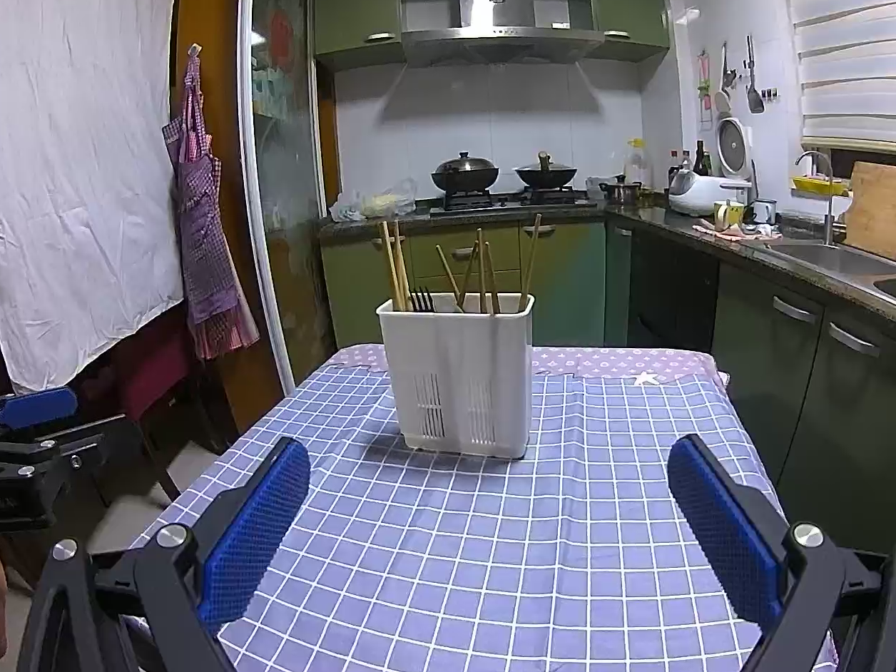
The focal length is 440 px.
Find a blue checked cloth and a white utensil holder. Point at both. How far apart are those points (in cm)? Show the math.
Blue checked cloth: pixel (469, 616), depth ~ 26.1 cm
White utensil holder: pixel (460, 370), depth ~ 40.7 cm
Difference in the image plane ~ 16.3 cm
Depth difference = 40.7 - 26.1 = 14.6 cm
Straight-line distance = sqrt(difference in the image plane**2 + depth difference**2) = sqrt(16.3**2 + 14.6**2) = 21.9 cm
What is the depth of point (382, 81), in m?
2.088
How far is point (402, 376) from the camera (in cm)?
42.8
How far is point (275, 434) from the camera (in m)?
0.492
